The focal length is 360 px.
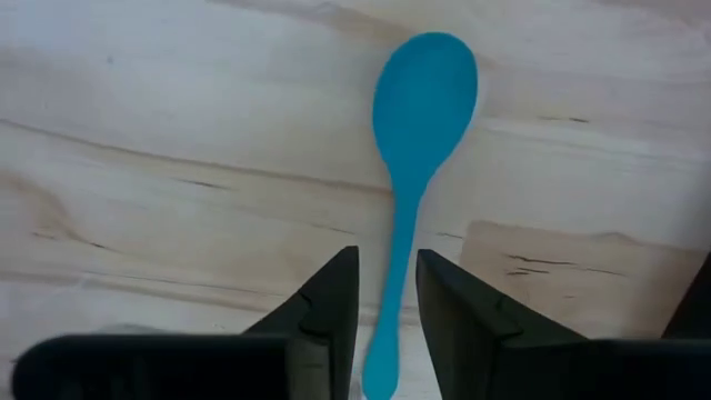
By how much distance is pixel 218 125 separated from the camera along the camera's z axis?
146 millimetres

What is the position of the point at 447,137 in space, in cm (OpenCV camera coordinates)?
(3.5, -2.6, 14.2)

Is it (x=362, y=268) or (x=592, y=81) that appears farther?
(x=362, y=268)

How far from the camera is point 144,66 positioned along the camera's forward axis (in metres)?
0.139

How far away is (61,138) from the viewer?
0.493 ft

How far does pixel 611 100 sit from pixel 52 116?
22.3cm

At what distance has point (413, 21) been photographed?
0.427 ft

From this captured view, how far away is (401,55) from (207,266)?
0.419 feet

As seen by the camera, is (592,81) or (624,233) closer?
(592,81)

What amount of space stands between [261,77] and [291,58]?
0.014m

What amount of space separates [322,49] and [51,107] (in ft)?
0.373

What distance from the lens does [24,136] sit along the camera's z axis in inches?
5.92

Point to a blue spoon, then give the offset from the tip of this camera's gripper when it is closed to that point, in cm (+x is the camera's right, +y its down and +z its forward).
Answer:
(417, 132), offset (1.3, -4.6, 3.2)

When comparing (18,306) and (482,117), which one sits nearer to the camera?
(482,117)

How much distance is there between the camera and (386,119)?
13.9 cm

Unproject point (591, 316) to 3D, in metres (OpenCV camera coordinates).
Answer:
(0.115, 0.056, 0.175)

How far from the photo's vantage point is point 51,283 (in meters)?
0.178

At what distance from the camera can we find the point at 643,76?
0.134 m
